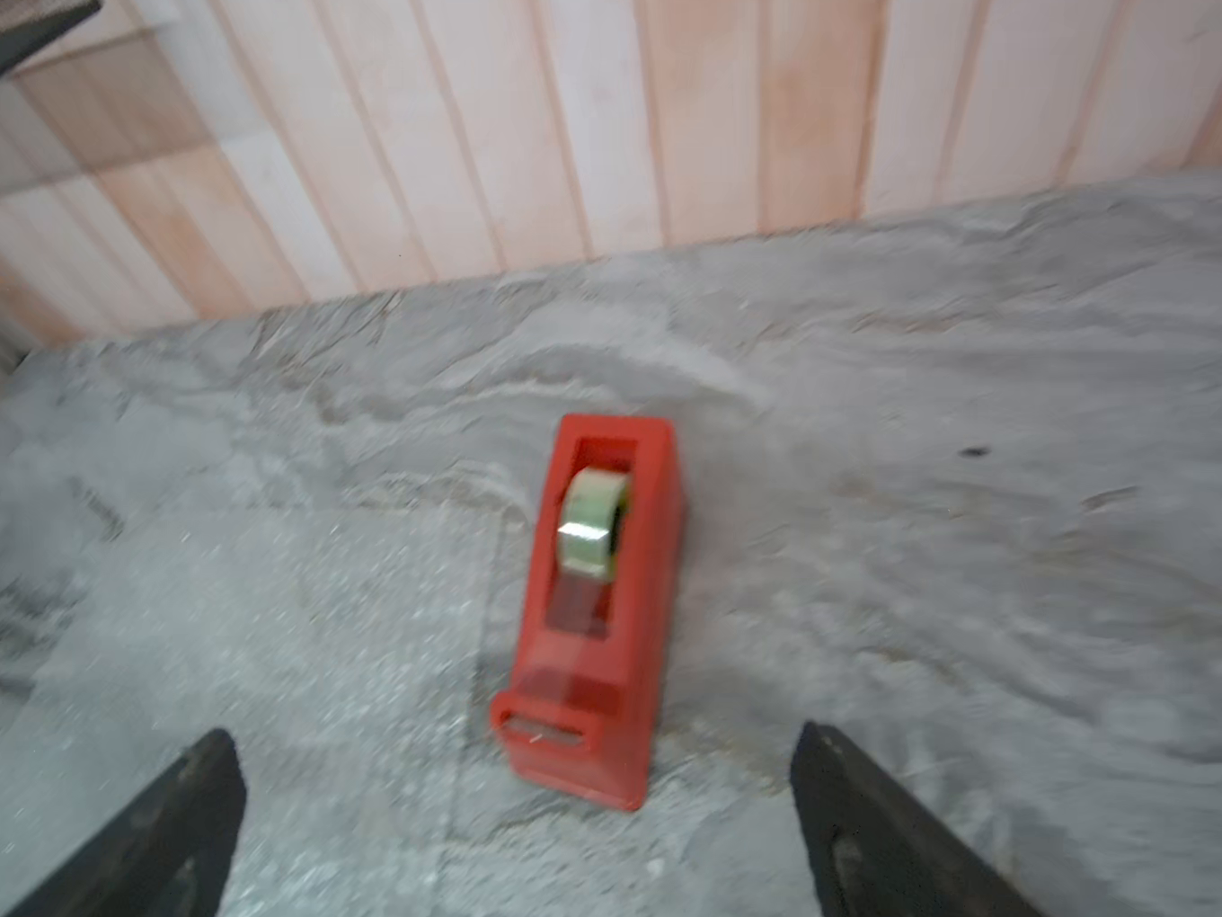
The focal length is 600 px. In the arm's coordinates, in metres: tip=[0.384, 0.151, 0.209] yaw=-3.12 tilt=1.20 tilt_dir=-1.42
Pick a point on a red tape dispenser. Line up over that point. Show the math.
Red tape dispenser: pixel (575, 706)
Going straight down, the gripper lands at: (690, 900)
Offset right in the picture ≈ -0.030 m
Offset up in the picture ≈ 0.056 m
Picture right, in the arm's axes = (cos(yaw), sin(yaw)) = (cos(-3.12), sin(-3.12)) = (-1.000, -0.022)
Picture up, in the arm's axes = (-sin(yaw), cos(yaw)) = (0.022, -1.000)
Move = offset right × picture right + offset up × picture up = -0.030 × (-1.000, -0.022) + 0.056 × (0.022, -1.000) = (0.031, -0.055) m
Goal = tip + move = (0.384, 0.151) + (0.031, -0.055) = (0.415, 0.096) m
Distance to move = √(0.031² + (-0.055)²) = 0.063 m
Already lined up (within 0.02 m)? 0.063 ≥ 0.02, so no
